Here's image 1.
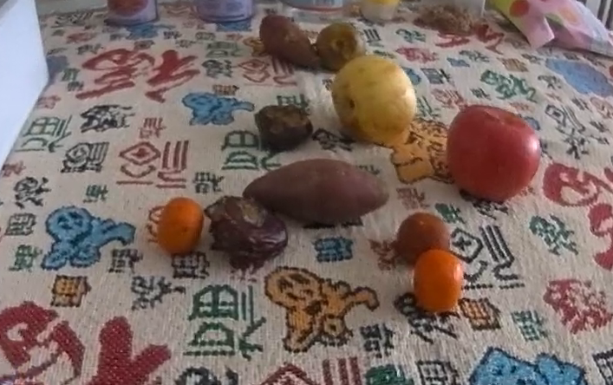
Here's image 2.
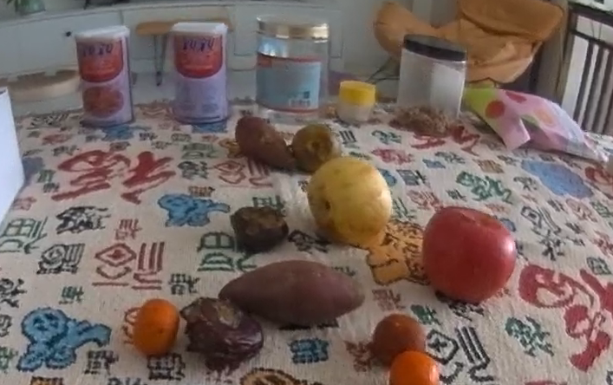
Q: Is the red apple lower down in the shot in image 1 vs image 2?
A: No
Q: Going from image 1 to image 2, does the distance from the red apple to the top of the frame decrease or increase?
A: Increase
